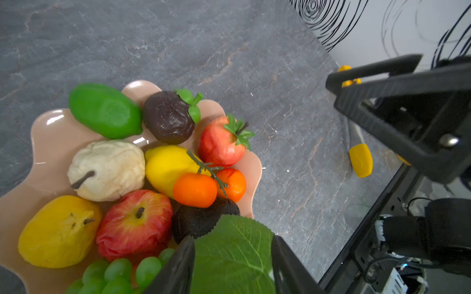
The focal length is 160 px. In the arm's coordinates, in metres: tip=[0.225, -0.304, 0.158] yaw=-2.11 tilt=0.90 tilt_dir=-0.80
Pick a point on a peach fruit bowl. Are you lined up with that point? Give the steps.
Peach fruit bowl: at (50, 142)
Where the gripper would land if it went straight down: (208, 235)
Gap right in the picture ≈ -0.160 m
Gap up in the picture ≈ 0.083 m
Picture right, in the arm's axes = (cos(yaw), sin(yaw)) = (cos(-2.11), sin(-2.11)) = (-0.513, -0.858)
Picture up, in the arm's axes = (-sin(yaw), cos(yaw)) = (0.858, -0.513)
Move = gap right · picture right + gap up · picture up = -0.160 · (-0.513, -0.858) + 0.083 · (0.858, -0.513) = (0.153, 0.095) m
New position = tip + move = (0.225, -0.304) + (0.153, 0.095) = (0.378, -0.209) m
Distance to move = √(0.153² + 0.095²) = 0.180 m
Lined up (within 0.02 m)? 0.180 ≥ 0.02, so no
